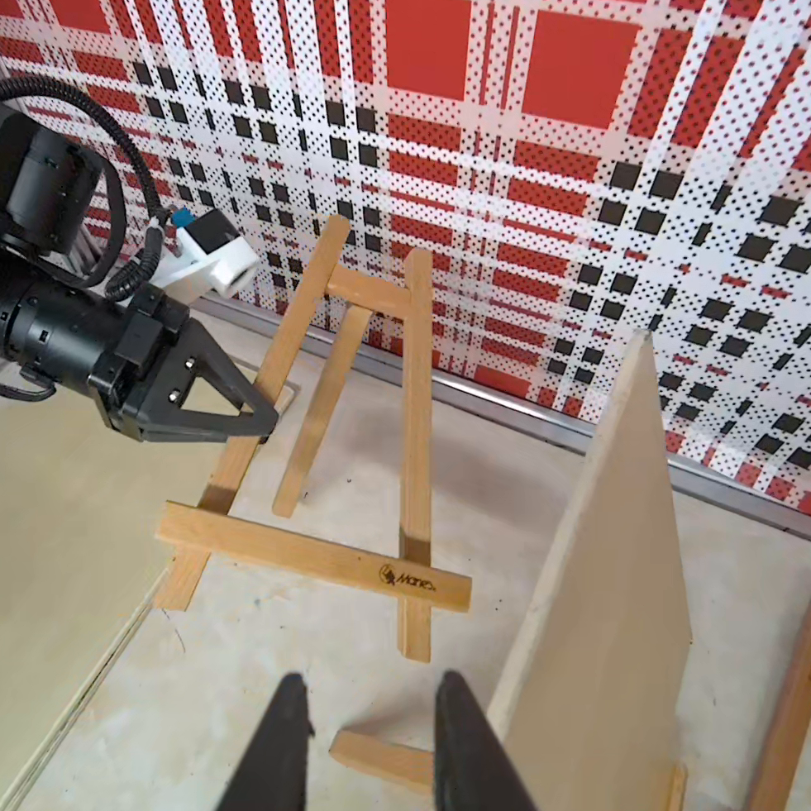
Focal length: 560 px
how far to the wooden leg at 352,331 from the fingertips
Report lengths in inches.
Estimated at 14.5 inches.
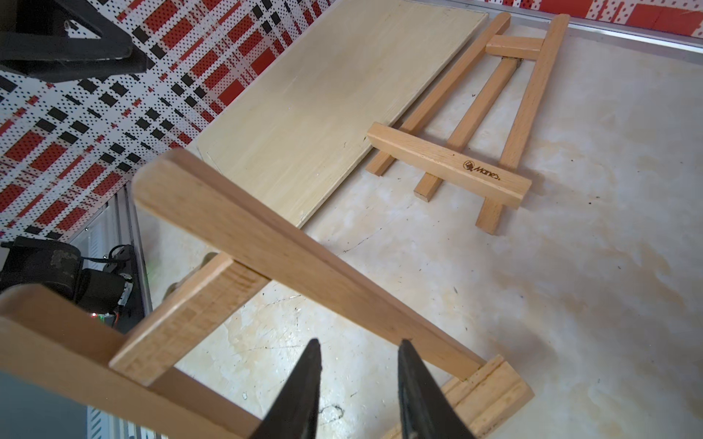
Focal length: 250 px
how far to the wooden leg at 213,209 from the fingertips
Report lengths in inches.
Estimated at 2.8 inches.
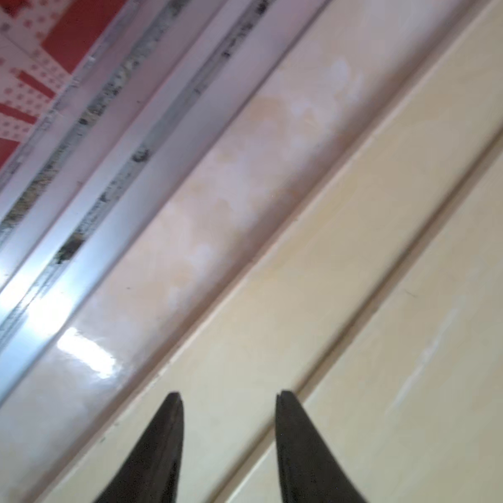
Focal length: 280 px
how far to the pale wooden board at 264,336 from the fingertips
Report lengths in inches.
Estimated at 2.8 inches.
